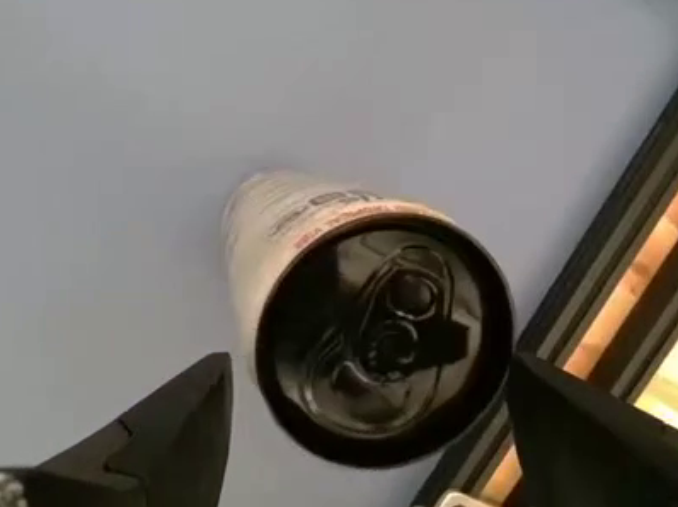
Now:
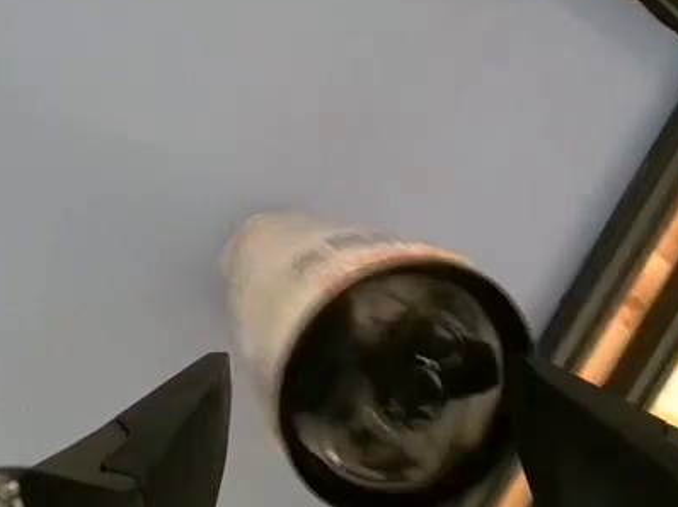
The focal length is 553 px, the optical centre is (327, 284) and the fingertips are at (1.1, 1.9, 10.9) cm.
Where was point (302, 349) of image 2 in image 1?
[279, 302]
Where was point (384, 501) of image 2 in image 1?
[367, 448]
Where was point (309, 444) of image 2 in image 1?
[289, 395]
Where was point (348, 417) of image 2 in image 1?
[327, 370]
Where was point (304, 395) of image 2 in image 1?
[282, 346]
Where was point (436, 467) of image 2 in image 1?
[418, 414]
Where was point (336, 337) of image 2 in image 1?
[312, 291]
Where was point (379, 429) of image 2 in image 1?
[358, 381]
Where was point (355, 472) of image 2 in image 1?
[335, 421]
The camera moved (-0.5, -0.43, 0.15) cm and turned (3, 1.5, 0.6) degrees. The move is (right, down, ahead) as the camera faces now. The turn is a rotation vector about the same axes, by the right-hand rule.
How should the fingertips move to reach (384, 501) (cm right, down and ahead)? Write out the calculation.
In image 1: (367, 448)
Lens distortion: small
With the camera's turn undone = (367, 448) rotated by (-3, -1.5, -0.6) degrees = (355, 479)
Parallax in x = 355 − 384 = -29 px
Pixels from centre = 355 − 327 = 28 px
Depth = (focal length × move right − pixels from centre × move ahead) ÷ parallax = (553 × (-0.5) − 28 × 0.15) ÷ (-29) = (-276.5 − 4.2) ÷ (-29) = -280.7 ÷ (-29) = 9.7 cm
Right of the camera = (x − centre x) × depth ÷ focal length = (384 − 327) × 9.7 ÷ 553 = 1.0 cm
Down from the camera = (y − centre y) × depth ÷ focal length = (501 − 284) × 9.7 ÷ 553 = 3.8 cm
From the fingertips = (right, down, depth) − fingertips = (1.0, 3.8, 9.7) − (1.1, 1.9, 10.9) = (-0.1, 1.9, -1.2) cm
Between the fingers? maybe
